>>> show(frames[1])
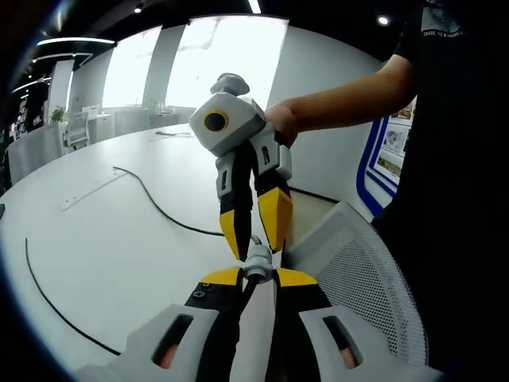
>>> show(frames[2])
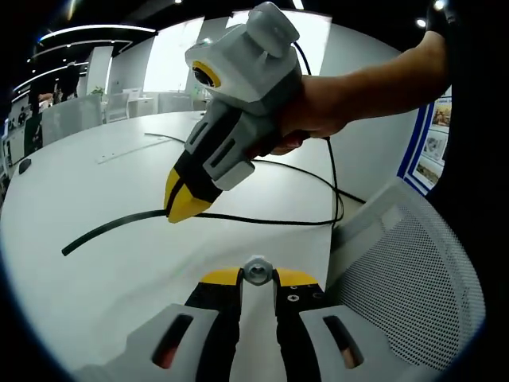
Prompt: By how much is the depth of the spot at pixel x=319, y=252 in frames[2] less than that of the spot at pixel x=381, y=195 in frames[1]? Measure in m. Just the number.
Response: 1.26

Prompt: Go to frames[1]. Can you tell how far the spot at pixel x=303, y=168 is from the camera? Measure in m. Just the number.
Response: 2.47

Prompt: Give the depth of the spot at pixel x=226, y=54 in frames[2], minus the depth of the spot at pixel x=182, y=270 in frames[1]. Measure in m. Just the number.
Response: -0.18

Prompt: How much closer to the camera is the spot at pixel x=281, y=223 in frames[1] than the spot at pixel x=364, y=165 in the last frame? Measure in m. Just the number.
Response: 1.93

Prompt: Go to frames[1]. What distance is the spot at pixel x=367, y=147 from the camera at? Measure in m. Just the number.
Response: 1.81

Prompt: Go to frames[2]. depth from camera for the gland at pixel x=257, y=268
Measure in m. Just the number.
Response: 0.12

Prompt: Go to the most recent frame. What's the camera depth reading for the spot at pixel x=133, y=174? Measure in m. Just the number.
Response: 0.31

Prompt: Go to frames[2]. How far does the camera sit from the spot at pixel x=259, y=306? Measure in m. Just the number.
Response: 0.16

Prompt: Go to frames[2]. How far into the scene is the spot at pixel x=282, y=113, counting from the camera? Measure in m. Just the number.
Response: 0.12

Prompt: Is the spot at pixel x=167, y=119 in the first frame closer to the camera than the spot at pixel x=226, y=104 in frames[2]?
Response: no

